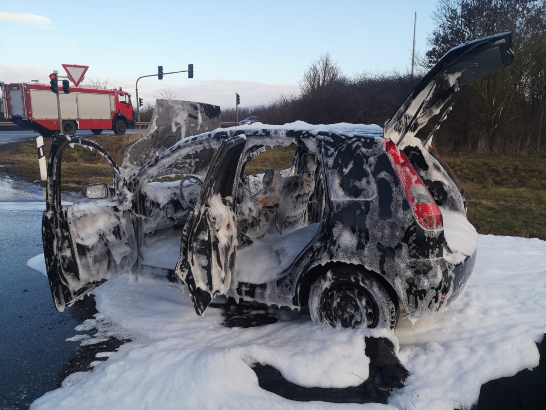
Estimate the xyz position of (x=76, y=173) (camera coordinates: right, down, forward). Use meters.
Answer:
(-6.53, -1.04, 13.15)

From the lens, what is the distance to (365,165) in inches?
113

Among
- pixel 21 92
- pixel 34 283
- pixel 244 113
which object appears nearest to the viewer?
pixel 34 283

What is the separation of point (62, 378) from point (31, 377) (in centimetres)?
23

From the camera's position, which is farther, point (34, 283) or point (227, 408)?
point (34, 283)

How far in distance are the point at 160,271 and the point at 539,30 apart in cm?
1695

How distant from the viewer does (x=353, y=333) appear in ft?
9.70

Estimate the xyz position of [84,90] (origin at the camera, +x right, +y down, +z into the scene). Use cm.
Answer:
(-1098, -668, 2306)

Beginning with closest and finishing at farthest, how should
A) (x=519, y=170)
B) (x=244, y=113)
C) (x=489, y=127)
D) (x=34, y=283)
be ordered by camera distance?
(x=34, y=283) → (x=519, y=170) → (x=489, y=127) → (x=244, y=113)

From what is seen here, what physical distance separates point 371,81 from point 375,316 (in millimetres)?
24708

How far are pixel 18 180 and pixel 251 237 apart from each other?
1070cm

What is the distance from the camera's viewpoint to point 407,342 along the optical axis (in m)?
3.11

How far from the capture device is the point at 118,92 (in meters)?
24.5

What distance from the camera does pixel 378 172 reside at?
283 cm

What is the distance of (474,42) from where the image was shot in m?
2.57

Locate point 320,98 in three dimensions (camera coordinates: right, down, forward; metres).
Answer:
(3.02, -6.68, 24.91)

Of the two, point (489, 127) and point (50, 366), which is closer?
point (50, 366)

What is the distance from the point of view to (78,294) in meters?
3.48

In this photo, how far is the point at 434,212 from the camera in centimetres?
279

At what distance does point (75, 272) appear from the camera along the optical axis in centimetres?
347

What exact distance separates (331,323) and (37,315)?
2.83 metres

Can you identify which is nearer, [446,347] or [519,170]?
[446,347]

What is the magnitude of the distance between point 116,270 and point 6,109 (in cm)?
2456
